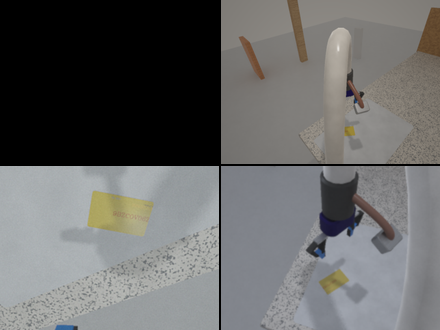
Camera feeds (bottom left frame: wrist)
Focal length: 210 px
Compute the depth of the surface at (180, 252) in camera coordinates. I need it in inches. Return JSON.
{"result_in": 13}
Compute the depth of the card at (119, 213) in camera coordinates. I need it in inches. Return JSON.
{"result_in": 11}
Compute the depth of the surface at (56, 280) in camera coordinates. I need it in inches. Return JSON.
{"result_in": 14}
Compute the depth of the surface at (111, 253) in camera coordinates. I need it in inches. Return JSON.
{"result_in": 13}
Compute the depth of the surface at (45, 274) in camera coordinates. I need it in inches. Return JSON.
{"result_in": 14}
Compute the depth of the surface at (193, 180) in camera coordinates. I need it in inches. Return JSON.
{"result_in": 11}
